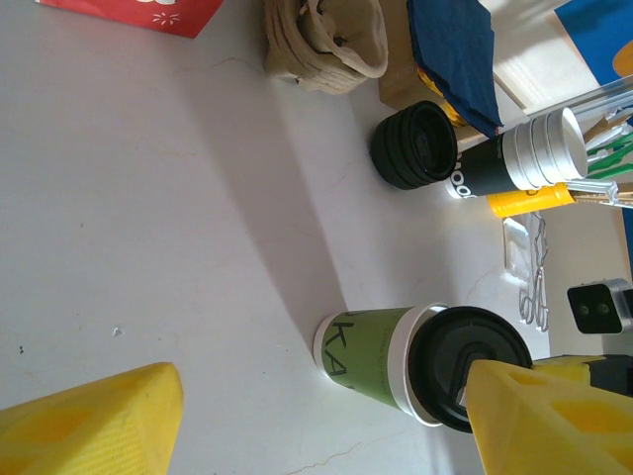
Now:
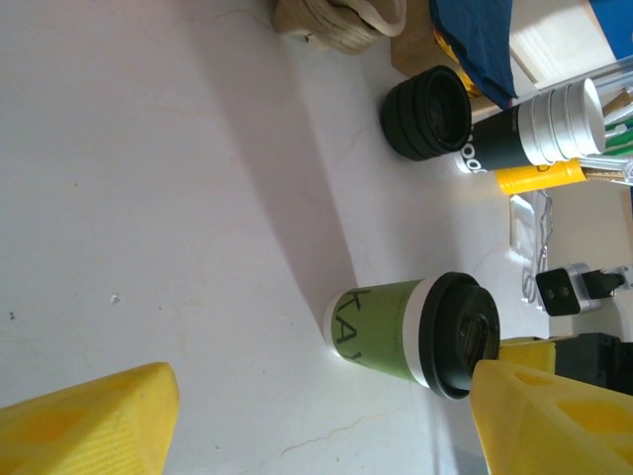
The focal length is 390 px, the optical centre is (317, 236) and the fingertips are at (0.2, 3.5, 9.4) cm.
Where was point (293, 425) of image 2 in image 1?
[290, 451]
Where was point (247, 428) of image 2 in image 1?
[245, 456]
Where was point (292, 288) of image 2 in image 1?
[283, 316]
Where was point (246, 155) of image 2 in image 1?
[239, 191]
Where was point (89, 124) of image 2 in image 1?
[91, 168]
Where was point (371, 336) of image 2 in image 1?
[359, 367]
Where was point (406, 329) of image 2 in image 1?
[392, 359]
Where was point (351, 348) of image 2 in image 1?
[343, 380]
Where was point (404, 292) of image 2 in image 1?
[389, 322]
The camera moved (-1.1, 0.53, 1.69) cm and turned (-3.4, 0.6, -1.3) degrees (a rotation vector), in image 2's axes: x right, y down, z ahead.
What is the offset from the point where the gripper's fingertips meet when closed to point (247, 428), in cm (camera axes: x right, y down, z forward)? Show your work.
Match in image 1: (245, 456)
Lens distortion: small
Corrected for the turn = (245, 456) rotated by (3.4, -0.6, 1.3) degrees = (238, 425)
Shift in x = 238 - 247 = -9 px, too small to triangulate
Depth by eye ≈ 28.5 cm
Right of the camera ≈ -5.1 cm
Down from the camera ≈ 14.2 cm
Offset = (right, down, depth) - fingertips = (-5.1, 14.2, 28.5) - (0.2, 3.5, 9.4) = (-5.3, 10.7, 19.1) cm
Between the fingers? no
